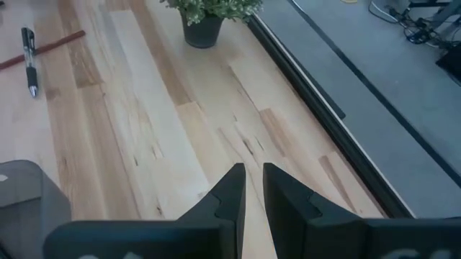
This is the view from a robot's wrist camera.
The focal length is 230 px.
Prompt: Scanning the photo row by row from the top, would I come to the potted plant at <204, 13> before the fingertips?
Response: yes

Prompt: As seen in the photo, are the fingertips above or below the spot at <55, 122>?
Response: below

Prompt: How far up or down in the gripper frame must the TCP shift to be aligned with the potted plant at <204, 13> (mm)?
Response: up: 97 mm

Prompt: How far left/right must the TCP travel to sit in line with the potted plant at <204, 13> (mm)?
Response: left: 52 mm

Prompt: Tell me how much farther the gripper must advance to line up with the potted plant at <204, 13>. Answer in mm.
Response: around 294 mm

